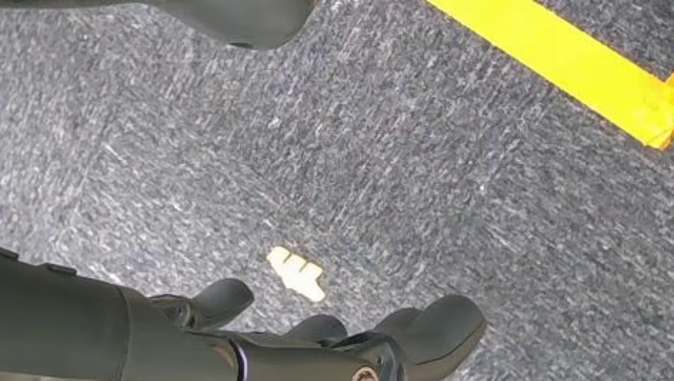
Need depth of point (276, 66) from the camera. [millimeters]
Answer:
810
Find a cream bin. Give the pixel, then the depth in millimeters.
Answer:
Not in this picture
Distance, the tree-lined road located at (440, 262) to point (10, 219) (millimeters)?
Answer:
No tree-lined road in view
